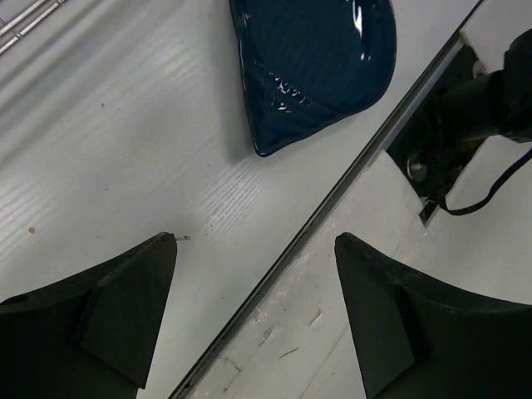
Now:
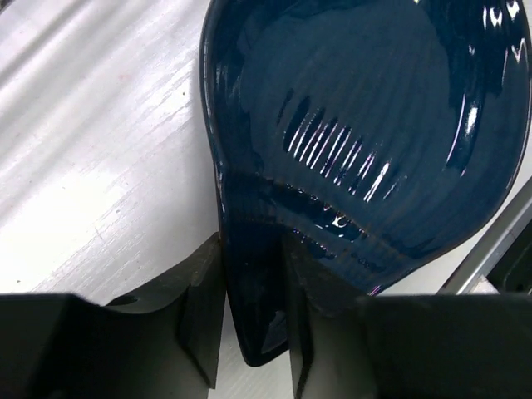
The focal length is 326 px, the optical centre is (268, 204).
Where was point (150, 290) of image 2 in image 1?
on the gripper
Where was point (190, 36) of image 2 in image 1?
out of view
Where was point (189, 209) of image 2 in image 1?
[218, 90]
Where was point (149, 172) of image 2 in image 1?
[197, 66]
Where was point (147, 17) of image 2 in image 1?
out of view
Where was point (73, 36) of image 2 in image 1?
out of view
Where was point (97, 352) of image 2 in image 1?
on the gripper
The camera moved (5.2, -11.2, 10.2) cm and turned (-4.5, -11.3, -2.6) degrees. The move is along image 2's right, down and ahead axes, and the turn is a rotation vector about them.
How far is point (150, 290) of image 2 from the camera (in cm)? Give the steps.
Match in image 1: it moves with the camera, so can't triangulate
Estimated depth ≈ 8.3 cm
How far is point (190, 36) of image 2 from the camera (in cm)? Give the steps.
Match in image 1: out of view, so can't triangulate
Estimated depth ≈ 14.4 cm
